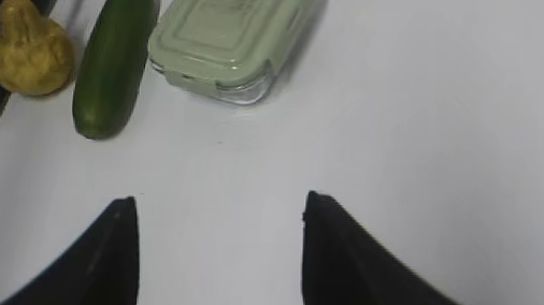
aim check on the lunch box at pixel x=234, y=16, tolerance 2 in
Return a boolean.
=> True
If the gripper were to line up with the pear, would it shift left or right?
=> left
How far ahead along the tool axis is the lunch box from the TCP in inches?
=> 11.6
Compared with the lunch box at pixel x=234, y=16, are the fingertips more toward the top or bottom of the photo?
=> Bottom
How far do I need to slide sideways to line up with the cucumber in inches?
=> left 3.2
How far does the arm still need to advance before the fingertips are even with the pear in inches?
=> 13.1
